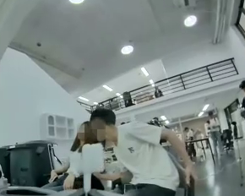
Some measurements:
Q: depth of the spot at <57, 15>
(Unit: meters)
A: 3.92
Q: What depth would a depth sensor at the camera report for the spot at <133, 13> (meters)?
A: 4.65
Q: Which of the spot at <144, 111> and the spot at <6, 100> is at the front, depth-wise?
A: spot at <6, 100>
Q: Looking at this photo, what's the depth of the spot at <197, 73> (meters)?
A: 5.36
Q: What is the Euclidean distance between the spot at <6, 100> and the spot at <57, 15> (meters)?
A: 3.60
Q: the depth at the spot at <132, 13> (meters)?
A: 4.62
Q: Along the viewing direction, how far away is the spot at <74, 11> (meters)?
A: 4.02
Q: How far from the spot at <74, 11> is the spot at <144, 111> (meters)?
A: 4.72
